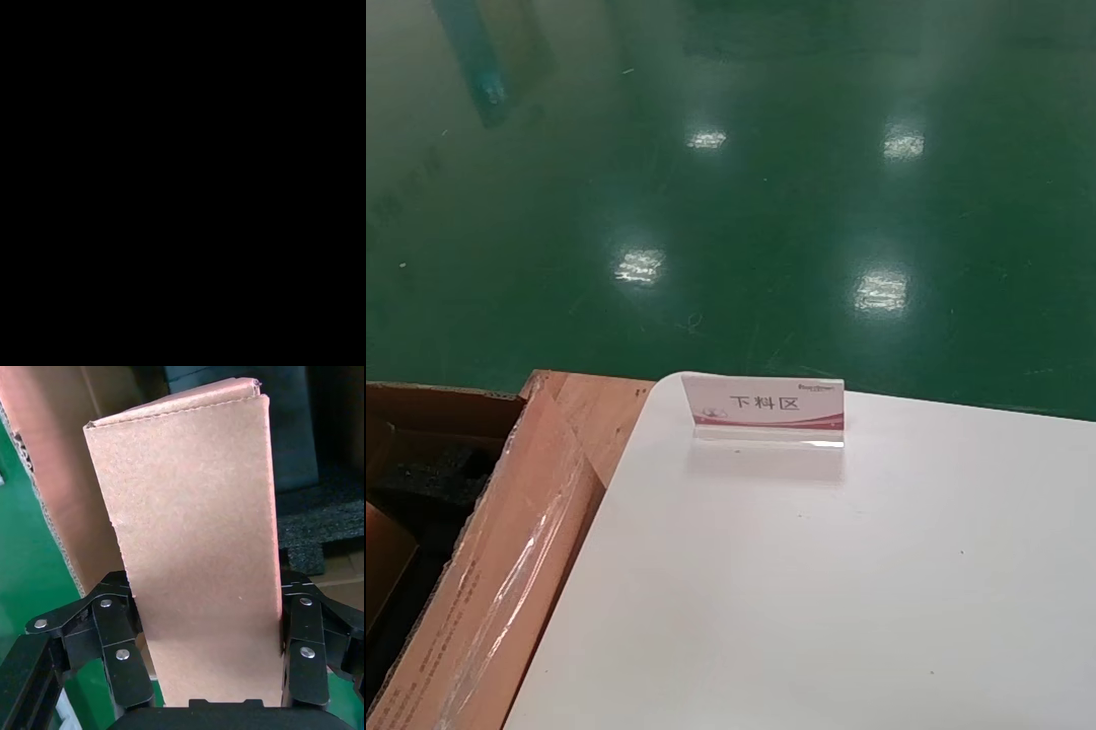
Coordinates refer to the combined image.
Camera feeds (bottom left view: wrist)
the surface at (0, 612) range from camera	159 centimetres.
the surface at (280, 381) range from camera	40 centimetres.
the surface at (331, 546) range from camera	45 centimetres.
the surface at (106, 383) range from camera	38 centimetres.
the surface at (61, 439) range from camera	29 centimetres.
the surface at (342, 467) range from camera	46 centimetres.
